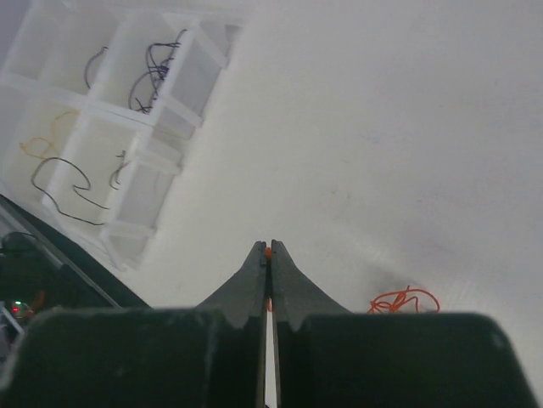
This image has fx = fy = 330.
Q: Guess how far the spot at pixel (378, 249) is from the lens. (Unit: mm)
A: Somewhere near 331 mm.
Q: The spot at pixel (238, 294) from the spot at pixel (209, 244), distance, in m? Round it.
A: Estimated: 0.33 m.
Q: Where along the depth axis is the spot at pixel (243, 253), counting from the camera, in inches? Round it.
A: The depth is 15 in.
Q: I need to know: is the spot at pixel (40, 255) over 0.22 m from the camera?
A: Yes.
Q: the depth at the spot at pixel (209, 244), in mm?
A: 408 mm, roughly.
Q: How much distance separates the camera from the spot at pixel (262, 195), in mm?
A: Roughly 393 mm.
